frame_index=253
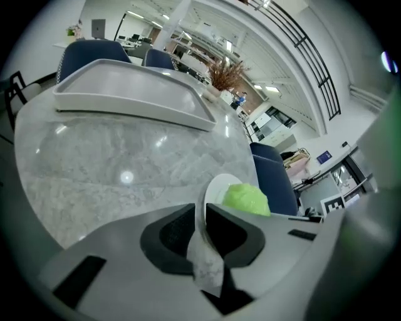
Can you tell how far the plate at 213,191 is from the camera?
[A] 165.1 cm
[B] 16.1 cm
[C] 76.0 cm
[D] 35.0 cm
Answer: [B] 16.1 cm
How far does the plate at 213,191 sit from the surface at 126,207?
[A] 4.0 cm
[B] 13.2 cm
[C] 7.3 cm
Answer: [B] 13.2 cm
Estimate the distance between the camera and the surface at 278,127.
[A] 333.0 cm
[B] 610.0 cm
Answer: [A] 333.0 cm
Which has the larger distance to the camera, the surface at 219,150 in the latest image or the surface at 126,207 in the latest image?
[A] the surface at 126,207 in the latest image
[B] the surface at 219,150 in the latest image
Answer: [B] the surface at 219,150 in the latest image
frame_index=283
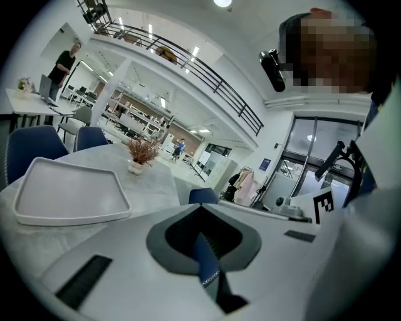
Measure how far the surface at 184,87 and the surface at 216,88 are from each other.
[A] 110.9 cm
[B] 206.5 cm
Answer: [A] 110.9 cm
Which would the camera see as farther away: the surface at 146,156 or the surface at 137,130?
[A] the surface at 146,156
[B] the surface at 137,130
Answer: [B] the surface at 137,130
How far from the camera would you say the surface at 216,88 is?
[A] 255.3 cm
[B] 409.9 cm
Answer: [A] 255.3 cm
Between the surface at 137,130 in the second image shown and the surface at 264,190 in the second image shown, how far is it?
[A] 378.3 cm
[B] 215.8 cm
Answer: [A] 378.3 cm
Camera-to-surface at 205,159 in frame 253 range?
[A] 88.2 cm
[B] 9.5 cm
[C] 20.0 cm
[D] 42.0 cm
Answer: [C] 20.0 cm
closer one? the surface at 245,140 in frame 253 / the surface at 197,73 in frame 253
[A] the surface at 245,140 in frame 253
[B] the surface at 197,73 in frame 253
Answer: [A] the surface at 245,140 in frame 253
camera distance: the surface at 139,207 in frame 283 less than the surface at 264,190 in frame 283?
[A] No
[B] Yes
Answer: [B] Yes
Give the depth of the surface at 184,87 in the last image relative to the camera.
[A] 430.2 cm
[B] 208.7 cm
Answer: [B] 208.7 cm
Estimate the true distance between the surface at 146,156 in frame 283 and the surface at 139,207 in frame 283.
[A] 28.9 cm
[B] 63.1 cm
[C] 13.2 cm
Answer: [A] 28.9 cm
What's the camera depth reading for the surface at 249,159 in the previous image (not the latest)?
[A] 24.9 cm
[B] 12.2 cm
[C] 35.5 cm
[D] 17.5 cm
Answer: [C] 35.5 cm
